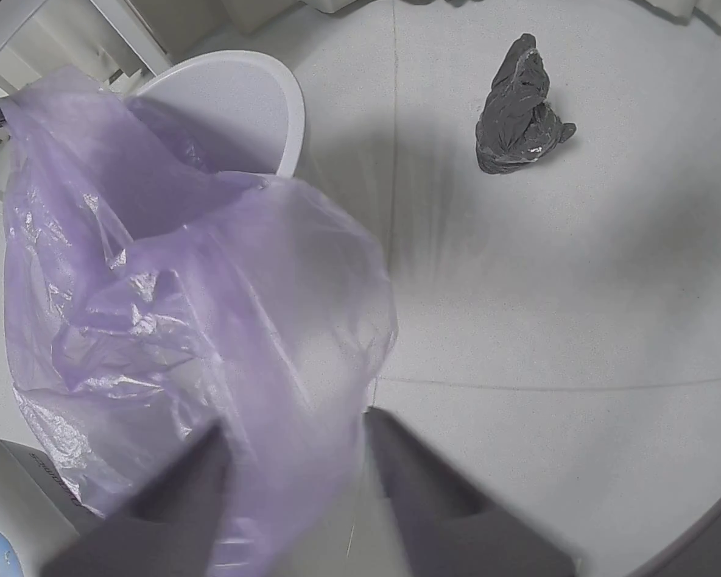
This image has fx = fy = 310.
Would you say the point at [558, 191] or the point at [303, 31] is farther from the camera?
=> the point at [303, 31]
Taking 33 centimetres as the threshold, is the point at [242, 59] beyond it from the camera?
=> no
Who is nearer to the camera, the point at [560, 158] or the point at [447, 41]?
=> the point at [560, 158]
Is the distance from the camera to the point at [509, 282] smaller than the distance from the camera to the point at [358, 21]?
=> yes
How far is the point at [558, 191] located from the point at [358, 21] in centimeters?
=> 49.6 centimetres
